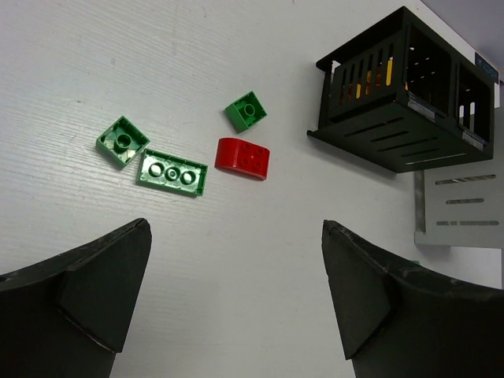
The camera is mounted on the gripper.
<question>If a detector's box for the small green brick located at 246,112 landed squarely on the square green brick located at 121,141, is the box displaced to the left or right of where it belongs?</question>
<answer>left</answer>
<question>Facing the camera, which way do I nudge the square green brick located at 121,141 so it gets nearer the small green brick located at 246,112, my left or right?</question>
<answer>left</answer>
